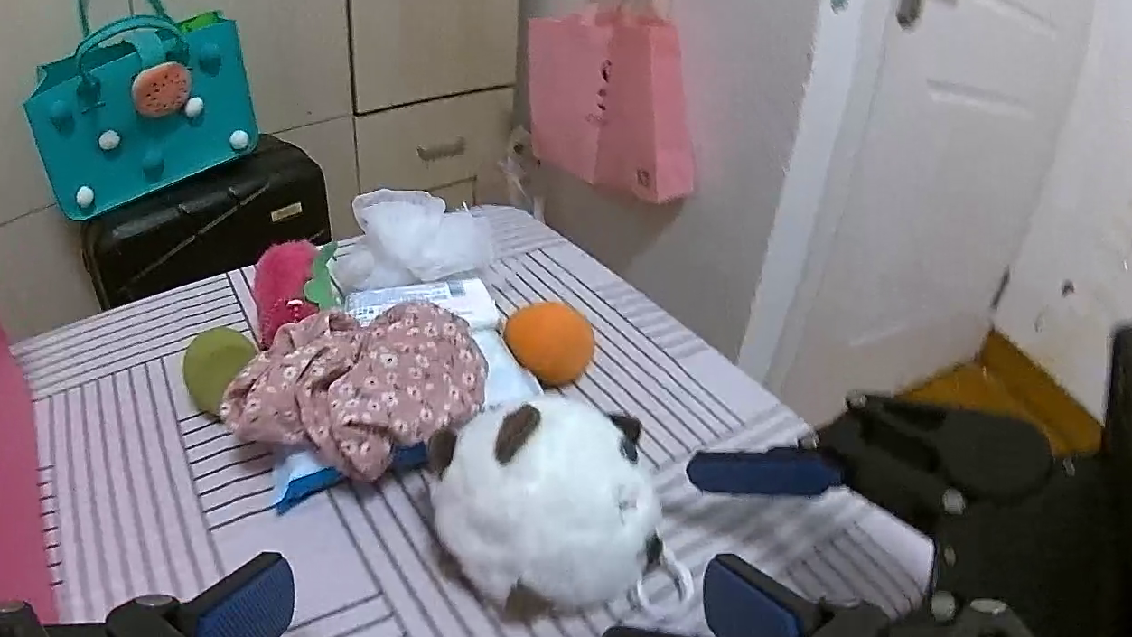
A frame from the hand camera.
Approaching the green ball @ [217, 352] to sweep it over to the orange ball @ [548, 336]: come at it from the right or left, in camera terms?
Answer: left
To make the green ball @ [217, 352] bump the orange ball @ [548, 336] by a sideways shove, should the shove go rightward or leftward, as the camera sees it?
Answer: rightward
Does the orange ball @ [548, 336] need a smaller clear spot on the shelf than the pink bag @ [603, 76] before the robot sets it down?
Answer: yes
